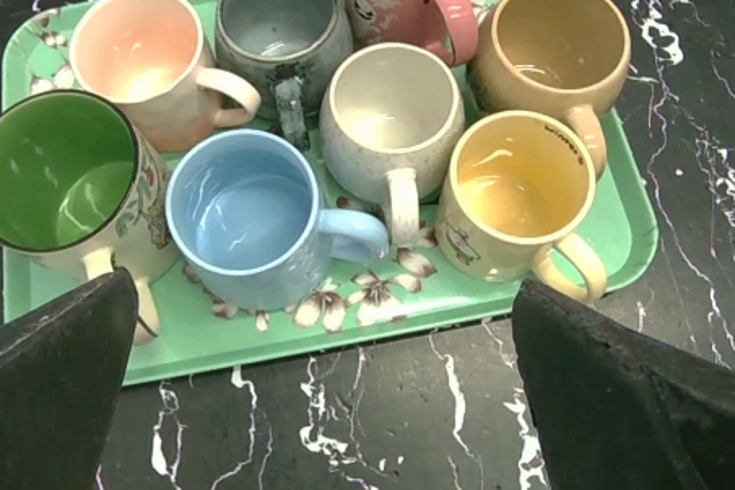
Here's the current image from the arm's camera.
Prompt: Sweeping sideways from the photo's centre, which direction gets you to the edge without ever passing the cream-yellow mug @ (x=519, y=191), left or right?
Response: Left.

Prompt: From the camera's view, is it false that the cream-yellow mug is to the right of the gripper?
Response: No.

